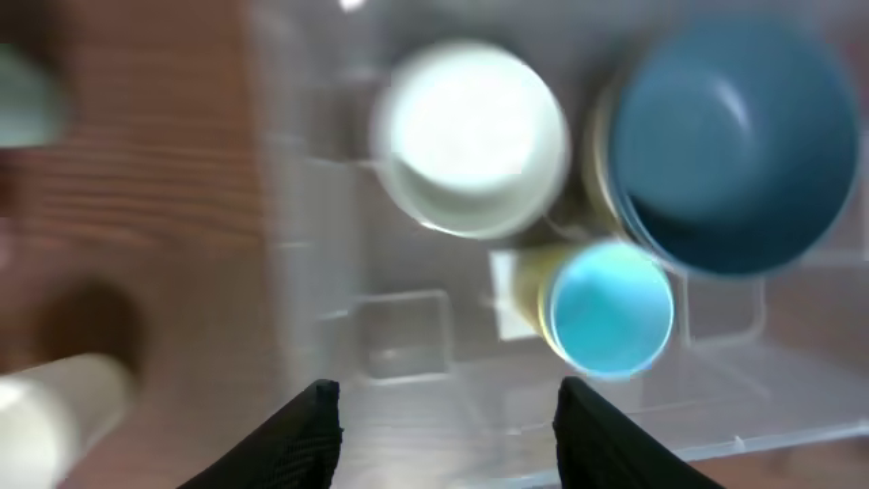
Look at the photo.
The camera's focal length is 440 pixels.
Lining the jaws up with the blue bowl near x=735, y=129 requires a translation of 22.9 cm to the right and 0.4 cm up.
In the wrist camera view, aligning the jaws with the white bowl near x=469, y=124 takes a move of 2.3 cm to the right and 1.0 cm up.
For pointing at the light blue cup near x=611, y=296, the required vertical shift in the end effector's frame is down.
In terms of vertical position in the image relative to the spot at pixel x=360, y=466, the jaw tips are further up.
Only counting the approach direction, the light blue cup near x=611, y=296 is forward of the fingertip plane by 18.0 cm.
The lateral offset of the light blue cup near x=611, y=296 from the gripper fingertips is 11.7 cm to the right.
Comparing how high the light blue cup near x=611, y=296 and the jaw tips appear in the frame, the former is higher.
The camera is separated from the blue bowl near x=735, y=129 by 33.6 cm.
